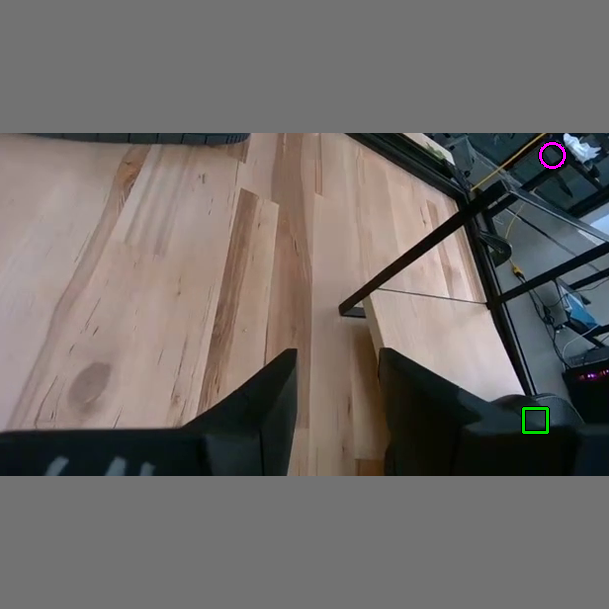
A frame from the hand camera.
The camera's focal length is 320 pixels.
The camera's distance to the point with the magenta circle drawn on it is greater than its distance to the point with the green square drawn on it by 245.3 centimeters.
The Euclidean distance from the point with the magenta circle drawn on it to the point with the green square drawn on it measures 342.6 centimeters.
